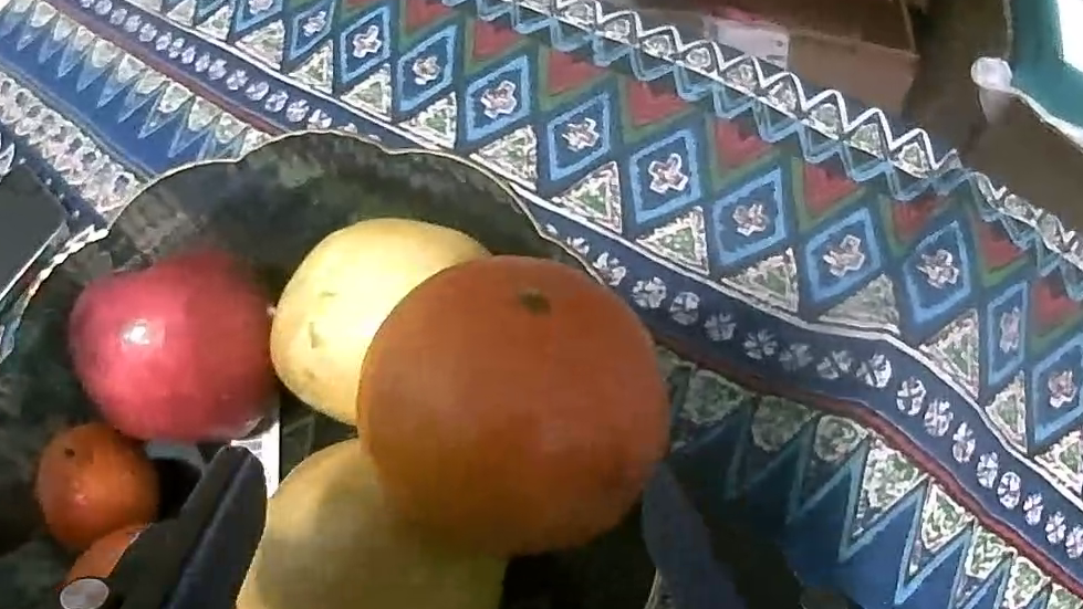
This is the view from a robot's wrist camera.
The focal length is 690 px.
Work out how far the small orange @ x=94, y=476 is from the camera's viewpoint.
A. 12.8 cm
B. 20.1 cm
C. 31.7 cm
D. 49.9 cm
B
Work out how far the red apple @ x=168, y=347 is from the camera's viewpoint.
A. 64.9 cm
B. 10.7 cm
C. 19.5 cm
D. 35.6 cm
C
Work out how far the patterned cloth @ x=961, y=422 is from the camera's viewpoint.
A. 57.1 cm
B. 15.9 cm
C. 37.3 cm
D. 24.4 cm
B
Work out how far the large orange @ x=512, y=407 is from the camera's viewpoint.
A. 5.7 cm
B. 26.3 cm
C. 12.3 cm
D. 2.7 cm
C
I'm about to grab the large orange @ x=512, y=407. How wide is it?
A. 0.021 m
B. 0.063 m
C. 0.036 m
B
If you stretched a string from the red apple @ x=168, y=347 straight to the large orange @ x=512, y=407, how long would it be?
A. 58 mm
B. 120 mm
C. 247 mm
B
